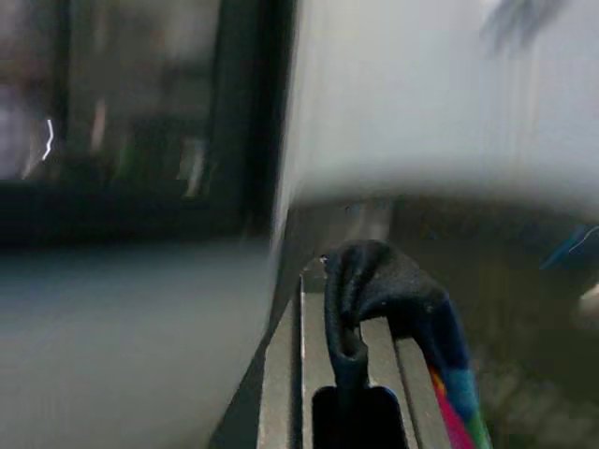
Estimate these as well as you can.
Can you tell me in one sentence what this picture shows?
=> A gripper holds a piece of dark fabric with some brightly coloured parts, in front of a blurry background of pale and dark surfaces.
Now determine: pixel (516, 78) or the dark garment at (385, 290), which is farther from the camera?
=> pixel (516, 78)
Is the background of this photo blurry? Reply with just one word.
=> Yes
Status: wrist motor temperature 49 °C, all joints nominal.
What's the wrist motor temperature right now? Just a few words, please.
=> 49 °C
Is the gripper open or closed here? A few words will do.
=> Closed on some fabric
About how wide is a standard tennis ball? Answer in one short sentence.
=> A tennis ball is about 6.7 cm across.
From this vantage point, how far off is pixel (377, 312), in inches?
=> 3.3
